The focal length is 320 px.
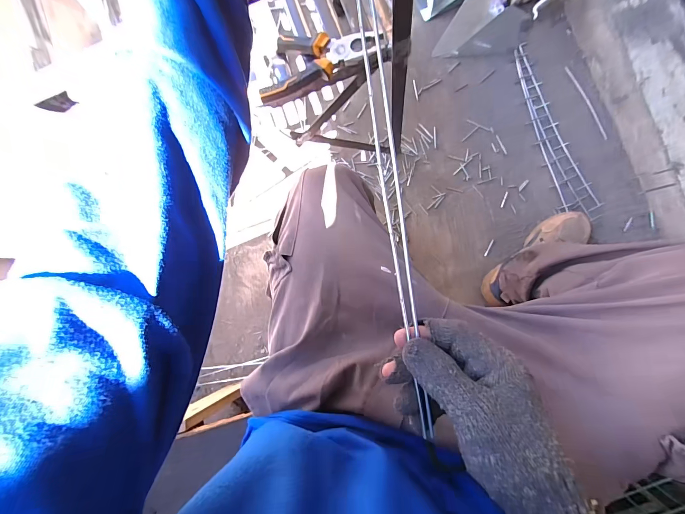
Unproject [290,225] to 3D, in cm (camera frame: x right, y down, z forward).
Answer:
(-7.3, -4.4, 45.1)

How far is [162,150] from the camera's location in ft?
0.559

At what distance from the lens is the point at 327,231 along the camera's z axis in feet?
1.427

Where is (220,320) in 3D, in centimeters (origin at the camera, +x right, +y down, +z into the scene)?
(-31.9, 16.7, 84.6)

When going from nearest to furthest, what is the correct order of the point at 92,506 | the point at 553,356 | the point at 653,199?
the point at 92,506 < the point at 553,356 < the point at 653,199

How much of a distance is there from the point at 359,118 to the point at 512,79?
1.268 ft

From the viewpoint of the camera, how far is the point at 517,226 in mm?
782

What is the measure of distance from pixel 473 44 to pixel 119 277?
950 mm

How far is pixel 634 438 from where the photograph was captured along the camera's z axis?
0.969ft

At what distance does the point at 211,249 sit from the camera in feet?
0.643

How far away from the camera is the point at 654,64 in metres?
0.682

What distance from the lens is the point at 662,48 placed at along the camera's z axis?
68.3 cm

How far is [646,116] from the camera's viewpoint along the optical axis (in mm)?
687

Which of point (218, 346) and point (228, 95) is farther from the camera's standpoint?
point (218, 346)

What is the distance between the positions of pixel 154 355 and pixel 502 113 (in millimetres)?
904

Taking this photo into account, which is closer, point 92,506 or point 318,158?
point 92,506

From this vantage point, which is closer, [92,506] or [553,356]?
[92,506]

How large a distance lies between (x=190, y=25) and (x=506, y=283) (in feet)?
2.193

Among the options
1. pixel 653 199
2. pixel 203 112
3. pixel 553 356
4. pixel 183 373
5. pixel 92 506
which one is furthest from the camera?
pixel 653 199

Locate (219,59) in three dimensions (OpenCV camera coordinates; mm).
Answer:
(-80, -128, 209)

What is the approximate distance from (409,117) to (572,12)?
45.3cm

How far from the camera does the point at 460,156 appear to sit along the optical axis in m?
0.804

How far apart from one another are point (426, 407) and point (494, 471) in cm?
6.1
